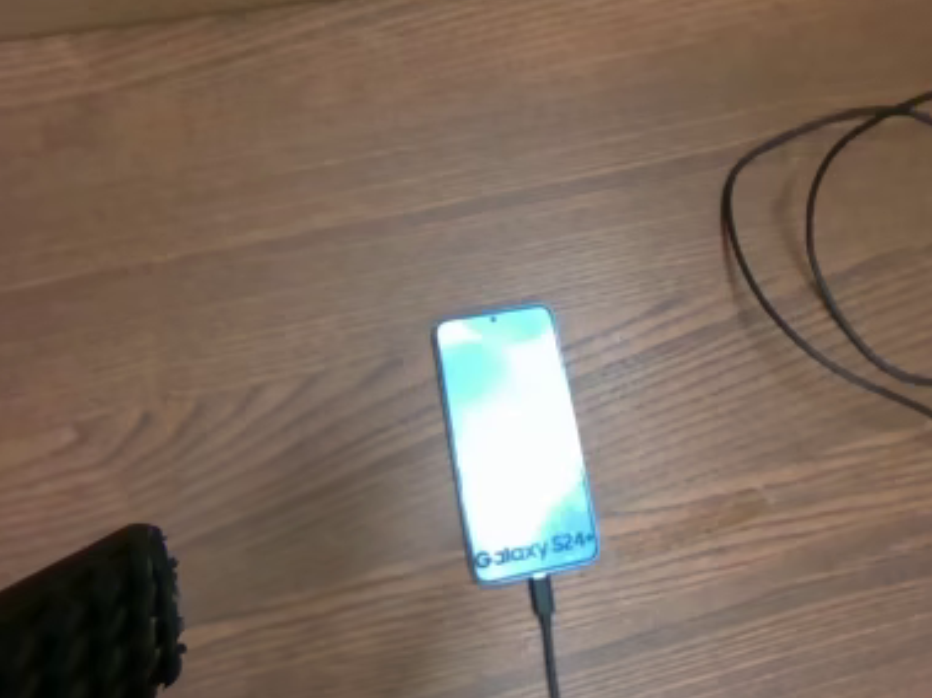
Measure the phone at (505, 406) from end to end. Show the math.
Physical size ≈ 15.7 cm
Opposite edges: (486, 312), (539, 572)
Size in the image = √((539 − 486)² + (572 − 312)²) = 265 px
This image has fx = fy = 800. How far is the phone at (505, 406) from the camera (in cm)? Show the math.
Distance from the camera = focal length × physical size ÷ size in the image = 800 × 15.7 ÷ 265 = 47.4 cm
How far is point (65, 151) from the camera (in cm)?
49.5
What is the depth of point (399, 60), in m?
0.546
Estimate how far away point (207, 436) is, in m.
0.463
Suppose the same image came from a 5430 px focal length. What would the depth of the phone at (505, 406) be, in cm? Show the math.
Distance from the camera = focal length × physical size ÷ size in the image = 5430 × 15.7 ÷ 265 = 321.7 cm
